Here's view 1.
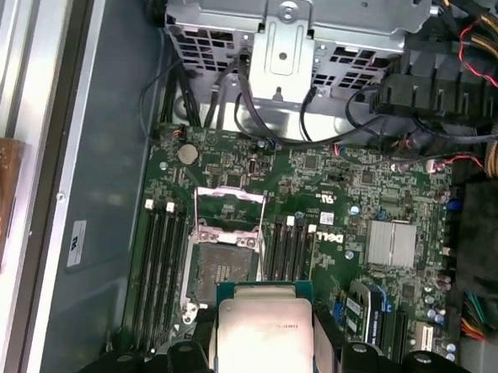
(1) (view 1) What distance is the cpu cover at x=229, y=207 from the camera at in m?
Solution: about 0.333m
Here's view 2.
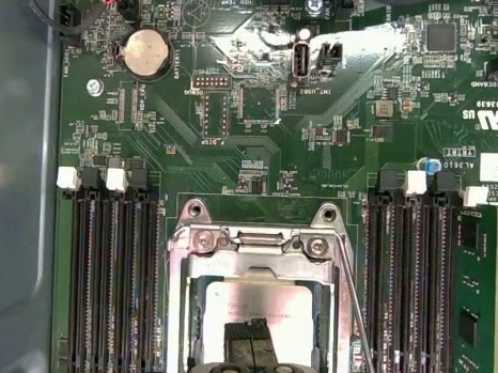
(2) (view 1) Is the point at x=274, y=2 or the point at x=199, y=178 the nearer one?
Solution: the point at x=274, y=2
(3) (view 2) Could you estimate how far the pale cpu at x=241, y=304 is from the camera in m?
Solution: about 0.172m
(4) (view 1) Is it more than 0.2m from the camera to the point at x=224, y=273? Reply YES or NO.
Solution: YES
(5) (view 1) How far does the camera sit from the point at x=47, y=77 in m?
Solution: about 0.366m
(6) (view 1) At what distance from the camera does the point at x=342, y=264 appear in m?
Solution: about 0.328m
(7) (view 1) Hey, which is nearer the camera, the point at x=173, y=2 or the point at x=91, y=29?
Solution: the point at x=91, y=29
